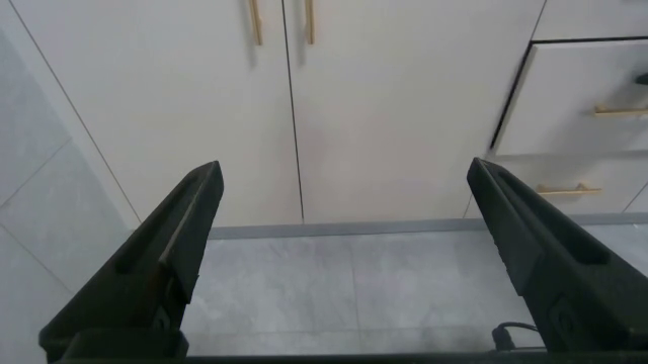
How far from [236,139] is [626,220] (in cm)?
110.8

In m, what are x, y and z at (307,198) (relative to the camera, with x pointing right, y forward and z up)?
(-0.039, 0.751, -0.035)

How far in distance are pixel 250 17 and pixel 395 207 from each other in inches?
20.47

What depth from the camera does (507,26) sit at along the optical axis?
518 mm

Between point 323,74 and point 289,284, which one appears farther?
point 289,284

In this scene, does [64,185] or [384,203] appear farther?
[384,203]

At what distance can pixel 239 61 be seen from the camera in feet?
1.721

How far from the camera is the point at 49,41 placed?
18.95 inches

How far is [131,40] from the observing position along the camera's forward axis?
491mm

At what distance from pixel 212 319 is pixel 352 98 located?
0.590 meters

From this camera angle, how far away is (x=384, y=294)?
808mm

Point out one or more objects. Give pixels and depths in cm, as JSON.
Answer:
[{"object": "floor", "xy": [353, 293], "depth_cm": 81.0}]

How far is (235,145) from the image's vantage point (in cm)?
63.5

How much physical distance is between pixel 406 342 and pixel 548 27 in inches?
26.15

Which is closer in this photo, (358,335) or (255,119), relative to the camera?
(255,119)

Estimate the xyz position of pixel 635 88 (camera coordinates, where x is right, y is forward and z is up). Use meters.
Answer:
(0.585, 0.612, 0.177)

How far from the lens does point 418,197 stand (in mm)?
778

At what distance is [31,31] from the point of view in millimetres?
471
